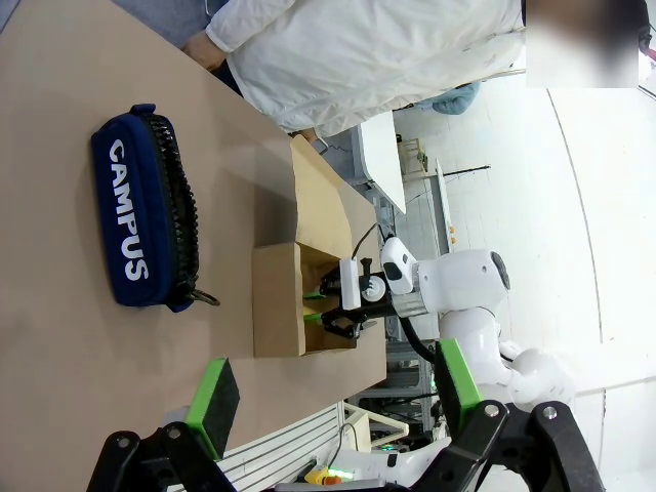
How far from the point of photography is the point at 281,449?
81.8 centimetres

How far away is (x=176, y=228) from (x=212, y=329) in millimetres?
206

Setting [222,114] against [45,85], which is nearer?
[45,85]

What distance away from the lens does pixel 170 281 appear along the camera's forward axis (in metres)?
0.35

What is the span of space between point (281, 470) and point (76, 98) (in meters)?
0.87

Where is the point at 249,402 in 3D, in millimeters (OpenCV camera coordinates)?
(-126, 238, 547)

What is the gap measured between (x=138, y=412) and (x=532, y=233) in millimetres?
4253

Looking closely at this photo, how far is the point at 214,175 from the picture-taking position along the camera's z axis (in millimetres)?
552

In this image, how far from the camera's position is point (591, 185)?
3505 mm

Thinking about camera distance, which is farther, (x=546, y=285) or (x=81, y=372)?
(x=546, y=285)

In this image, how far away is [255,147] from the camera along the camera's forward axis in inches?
26.12

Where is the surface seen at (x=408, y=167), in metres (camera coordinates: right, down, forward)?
(0.946, -1.007, 4.321)

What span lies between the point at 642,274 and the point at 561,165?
62.57 inches

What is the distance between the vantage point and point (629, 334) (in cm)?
300.7

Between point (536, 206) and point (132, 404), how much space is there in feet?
14.33

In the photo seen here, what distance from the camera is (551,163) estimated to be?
3.77 metres

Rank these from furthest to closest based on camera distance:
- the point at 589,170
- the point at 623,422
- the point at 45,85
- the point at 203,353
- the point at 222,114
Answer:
1. the point at 589,170
2. the point at 623,422
3. the point at 222,114
4. the point at 203,353
5. the point at 45,85

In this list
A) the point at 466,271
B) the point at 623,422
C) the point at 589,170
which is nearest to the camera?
the point at 466,271

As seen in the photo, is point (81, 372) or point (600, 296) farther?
point (600, 296)

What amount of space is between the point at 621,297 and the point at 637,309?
0.24 meters

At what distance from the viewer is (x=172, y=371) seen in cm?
42.2

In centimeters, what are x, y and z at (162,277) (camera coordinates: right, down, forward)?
(-16.4, 2.5, 34.1)

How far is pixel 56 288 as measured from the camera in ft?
0.98
